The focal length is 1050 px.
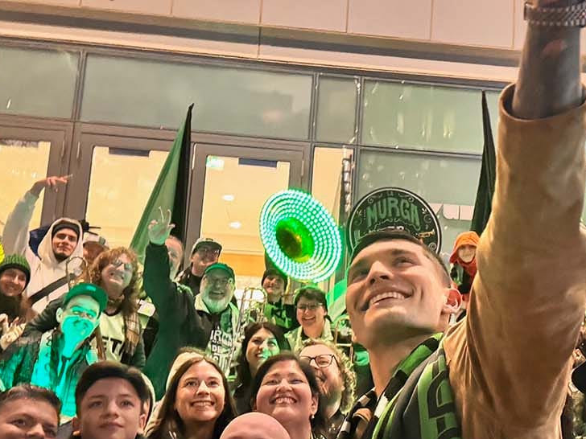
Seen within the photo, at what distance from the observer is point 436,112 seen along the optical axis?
1182 cm

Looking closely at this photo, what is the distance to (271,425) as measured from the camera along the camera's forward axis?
10.5 feet

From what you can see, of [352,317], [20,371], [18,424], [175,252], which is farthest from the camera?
[175,252]

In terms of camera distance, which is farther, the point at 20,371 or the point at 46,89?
the point at 46,89

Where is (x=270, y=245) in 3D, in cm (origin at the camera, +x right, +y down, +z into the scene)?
(-13, 15, 623)

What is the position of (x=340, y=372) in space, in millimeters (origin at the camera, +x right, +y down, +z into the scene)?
(228, 733, 5066)

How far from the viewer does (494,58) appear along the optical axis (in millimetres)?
12001

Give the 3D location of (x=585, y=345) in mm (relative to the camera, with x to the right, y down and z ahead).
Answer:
(1573, 680, 5573)

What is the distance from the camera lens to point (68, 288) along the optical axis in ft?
19.0

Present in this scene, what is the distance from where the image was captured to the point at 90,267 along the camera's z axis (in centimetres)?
612

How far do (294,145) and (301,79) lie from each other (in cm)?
79

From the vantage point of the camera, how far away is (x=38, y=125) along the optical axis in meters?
11.5

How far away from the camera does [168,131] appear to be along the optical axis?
11.4m

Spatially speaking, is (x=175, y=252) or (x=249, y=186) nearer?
(x=175, y=252)

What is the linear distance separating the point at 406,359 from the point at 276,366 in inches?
102

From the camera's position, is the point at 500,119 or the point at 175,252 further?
the point at 175,252

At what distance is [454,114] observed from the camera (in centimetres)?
1181

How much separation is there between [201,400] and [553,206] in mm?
3446

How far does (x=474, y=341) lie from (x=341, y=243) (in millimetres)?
5326

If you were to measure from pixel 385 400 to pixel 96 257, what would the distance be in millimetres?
4691

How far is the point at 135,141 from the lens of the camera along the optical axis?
11459 millimetres

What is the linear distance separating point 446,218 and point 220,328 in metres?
5.20

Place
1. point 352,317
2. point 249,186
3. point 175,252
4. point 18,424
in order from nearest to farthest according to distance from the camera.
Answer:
1. point 352,317
2. point 18,424
3. point 175,252
4. point 249,186
